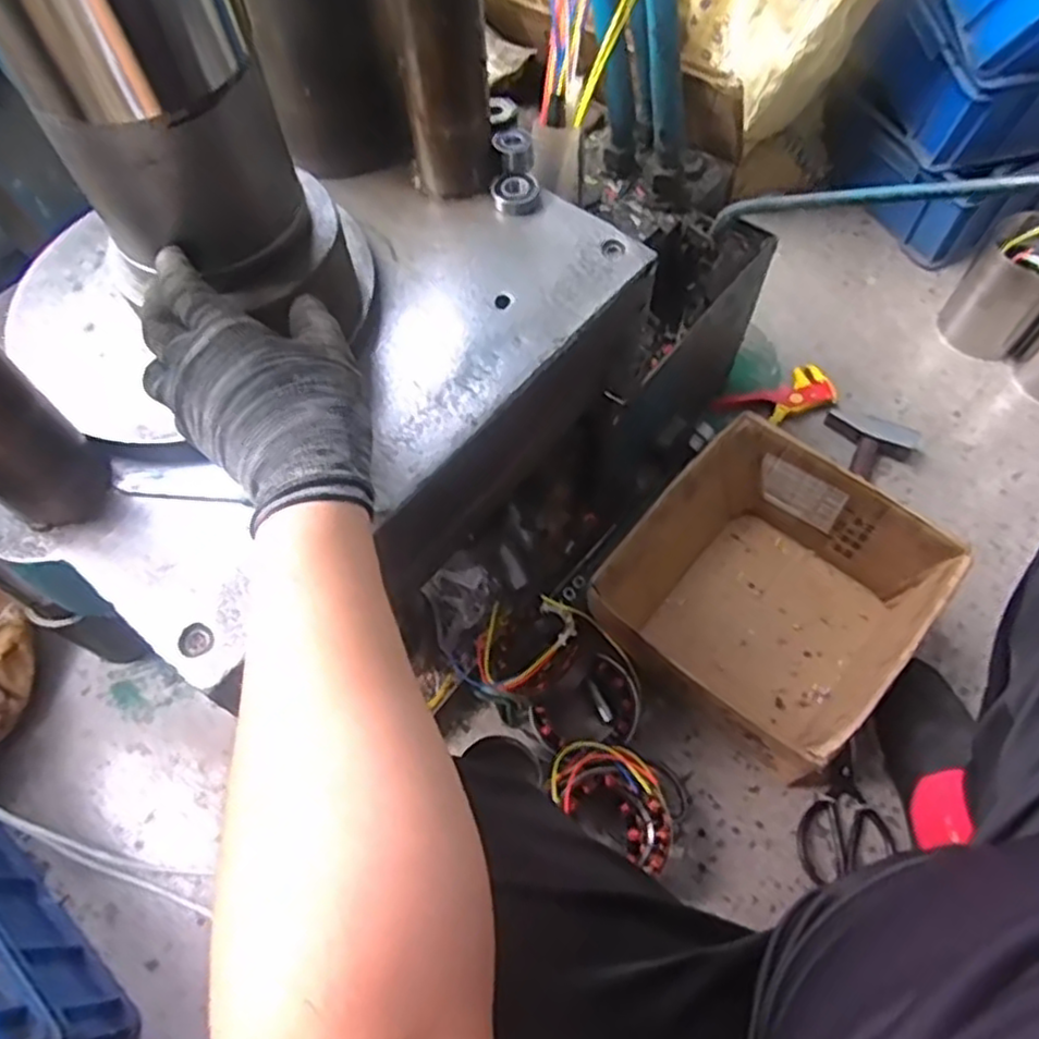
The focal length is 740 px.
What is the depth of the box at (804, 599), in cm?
83.2
